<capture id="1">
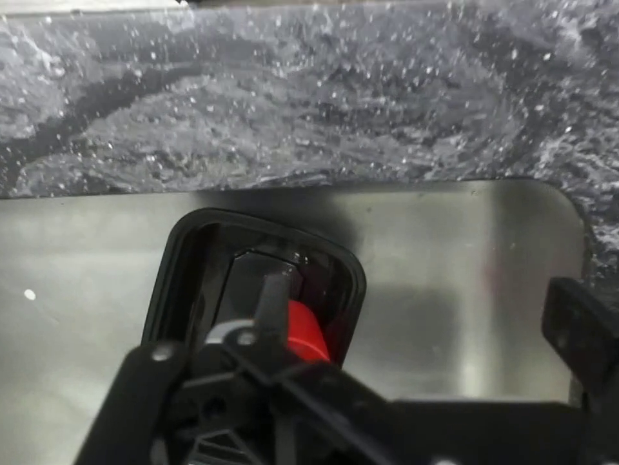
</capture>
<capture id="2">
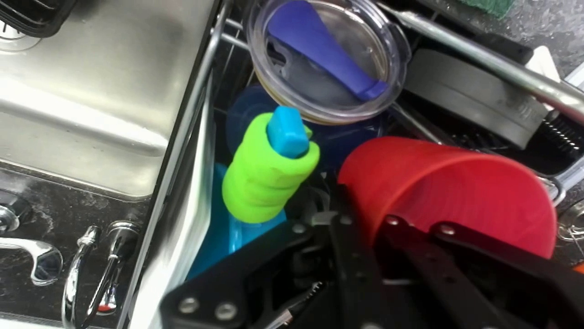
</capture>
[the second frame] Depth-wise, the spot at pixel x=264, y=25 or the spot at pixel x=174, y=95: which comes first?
The spot at pixel x=264, y=25.
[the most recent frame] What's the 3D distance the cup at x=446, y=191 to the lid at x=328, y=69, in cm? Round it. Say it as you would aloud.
Nine centimetres.
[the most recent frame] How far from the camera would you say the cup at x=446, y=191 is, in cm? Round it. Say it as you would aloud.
Eighteen centimetres.
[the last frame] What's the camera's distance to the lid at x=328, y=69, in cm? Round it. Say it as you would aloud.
Seventeen centimetres.
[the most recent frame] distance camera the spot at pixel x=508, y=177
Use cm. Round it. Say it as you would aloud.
Fifteen centimetres.
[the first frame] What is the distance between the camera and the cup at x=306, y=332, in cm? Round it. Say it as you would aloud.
Thirty-six centimetres.
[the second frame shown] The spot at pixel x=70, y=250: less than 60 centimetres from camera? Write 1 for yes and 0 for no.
1
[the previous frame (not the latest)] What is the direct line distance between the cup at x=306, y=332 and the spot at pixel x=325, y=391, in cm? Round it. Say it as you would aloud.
Twenty-seven centimetres.
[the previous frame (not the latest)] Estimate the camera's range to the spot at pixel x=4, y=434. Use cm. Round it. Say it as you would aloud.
Forty-seven centimetres.
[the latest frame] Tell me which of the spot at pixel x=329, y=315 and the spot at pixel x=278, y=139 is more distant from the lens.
The spot at pixel x=278, y=139.
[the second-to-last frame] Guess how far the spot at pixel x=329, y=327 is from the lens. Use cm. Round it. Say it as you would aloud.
Thirty-nine centimetres.
